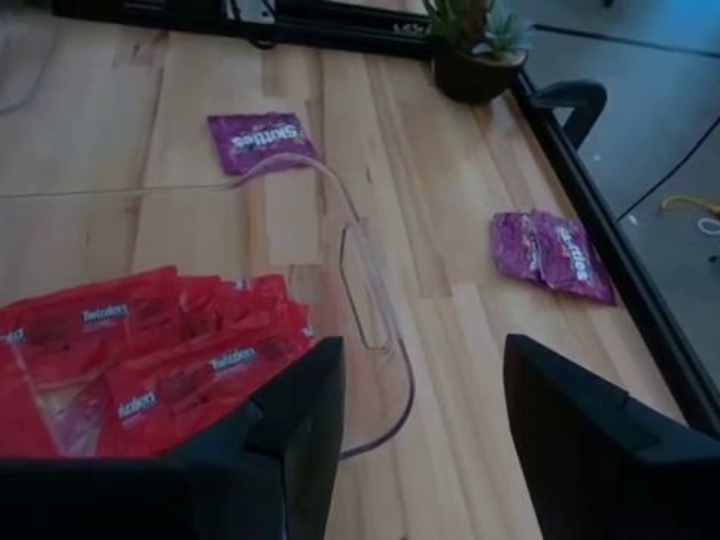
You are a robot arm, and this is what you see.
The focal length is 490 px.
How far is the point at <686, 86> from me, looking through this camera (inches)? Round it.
112

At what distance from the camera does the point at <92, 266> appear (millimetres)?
327

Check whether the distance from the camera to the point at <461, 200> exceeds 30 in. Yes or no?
no

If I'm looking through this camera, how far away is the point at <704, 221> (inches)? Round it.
80

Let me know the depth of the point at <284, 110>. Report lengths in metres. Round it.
0.47

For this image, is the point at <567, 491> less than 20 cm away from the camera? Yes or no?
yes

